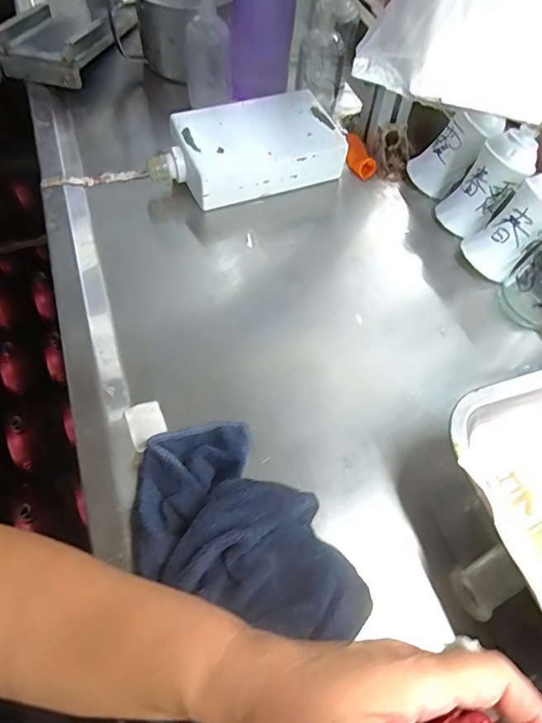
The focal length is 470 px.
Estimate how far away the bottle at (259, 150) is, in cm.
52.0
